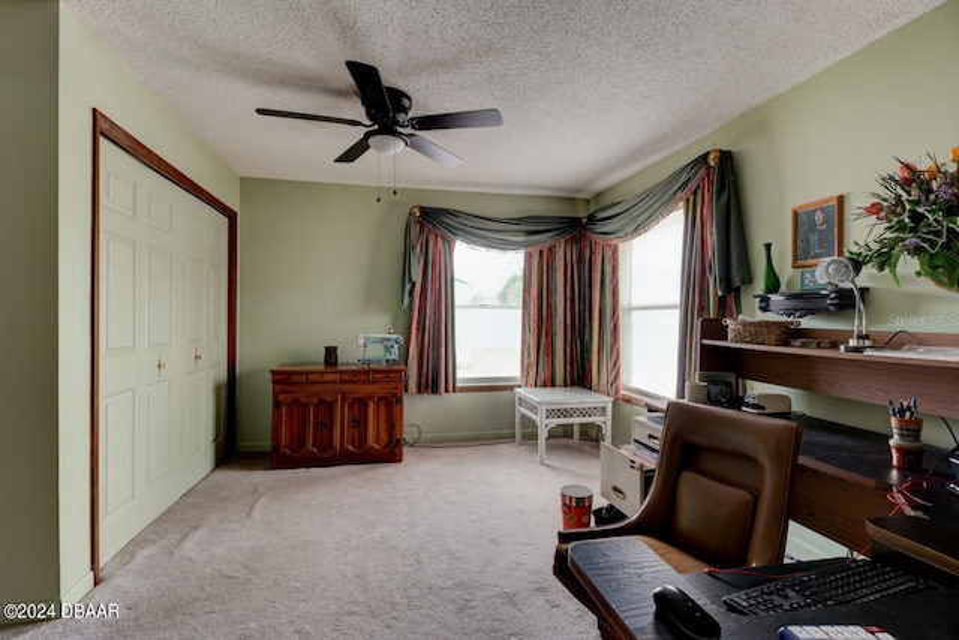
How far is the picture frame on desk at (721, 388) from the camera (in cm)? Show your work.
Opposite edges: (697, 379), (737, 379)
Physical span: about 22.2 cm
Apparent span = 737 - 697 = 40 px
Focal length: about 460 px
Depth = focal length * physical span / apparent span = 460 * 22.2 / 40 = 255.3 cm
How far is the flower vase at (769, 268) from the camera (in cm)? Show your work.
Opposite edges: (769, 241), (769, 294)
Physical span: about 28.2 cm
Apparent span = 294 - 241 = 53 px
Depth = focal length * physical span / apparent span = 460 * 28.2 / 53 = 244.8 cm
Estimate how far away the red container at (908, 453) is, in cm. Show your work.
Opposite edges: (889, 451), (924, 451)
Physical span: about 12.2 cm
Apparent span = 924 - 889 = 35 px
Depth = focal length * physical span / apparent span = 460 * 12.2 / 35 = 160.3 cm
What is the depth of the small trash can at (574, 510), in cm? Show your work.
Opposite edges: (576, 484), (576, 529)
Physical span: about 23.2 cm
Apparent span = 529 - 484 = 45 px
Depth = focal length * physical span / apparent span = 460 * 23.2 / 45 = 237.2 cm
